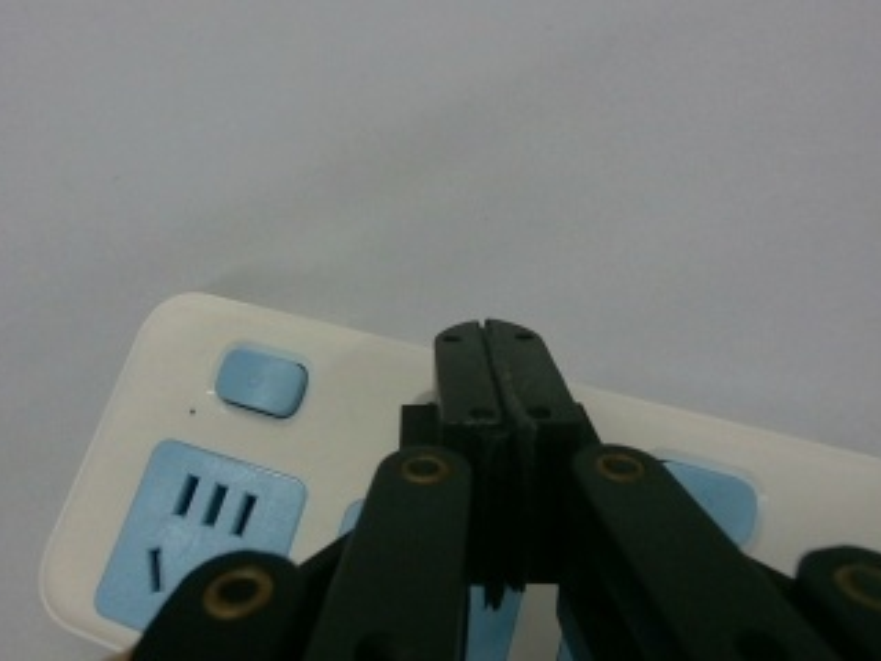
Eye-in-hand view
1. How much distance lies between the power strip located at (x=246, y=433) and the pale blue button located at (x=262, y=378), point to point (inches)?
0.4 inches.
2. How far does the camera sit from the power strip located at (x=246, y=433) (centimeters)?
11.9 centimeters.
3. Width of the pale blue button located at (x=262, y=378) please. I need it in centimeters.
1.2 centimeters.
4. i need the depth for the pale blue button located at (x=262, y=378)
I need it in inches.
4.7 inches.
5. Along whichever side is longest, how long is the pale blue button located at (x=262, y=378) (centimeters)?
1.9 centimeters.
